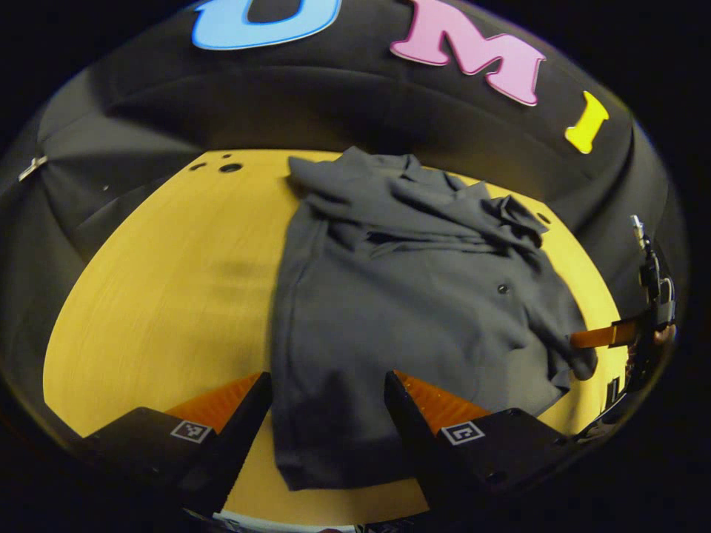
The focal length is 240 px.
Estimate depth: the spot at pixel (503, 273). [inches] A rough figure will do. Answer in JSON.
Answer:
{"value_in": 11}
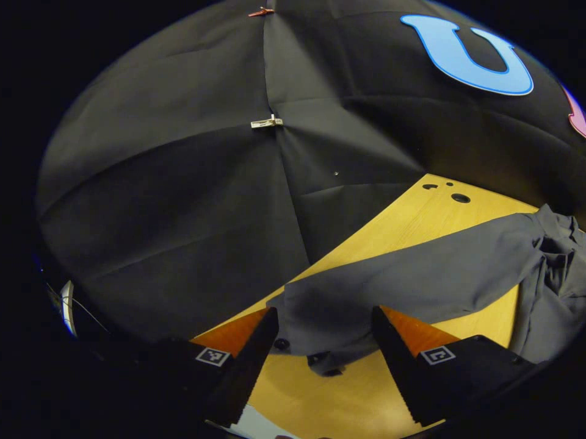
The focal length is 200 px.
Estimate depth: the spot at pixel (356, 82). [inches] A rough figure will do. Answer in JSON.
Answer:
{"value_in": 17}
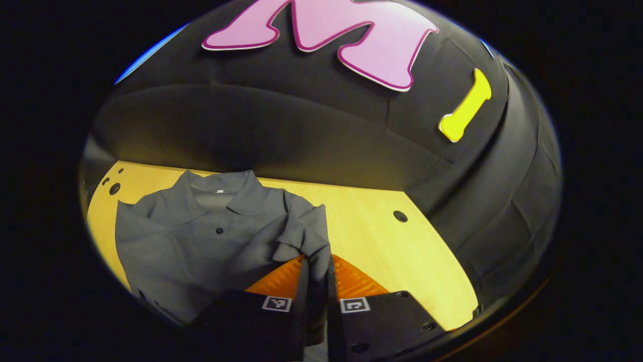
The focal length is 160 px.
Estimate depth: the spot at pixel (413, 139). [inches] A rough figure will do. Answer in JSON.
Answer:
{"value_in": 13}
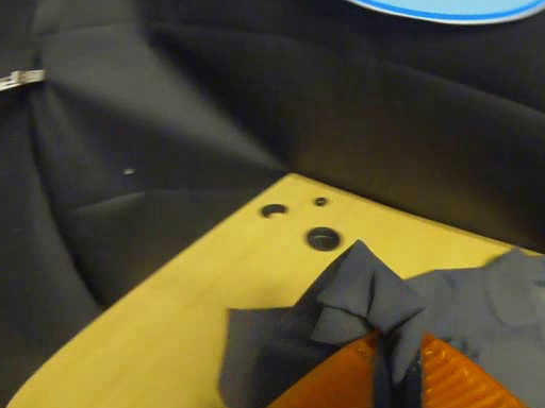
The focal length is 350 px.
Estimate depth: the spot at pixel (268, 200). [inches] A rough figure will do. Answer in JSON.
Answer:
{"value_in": 24}
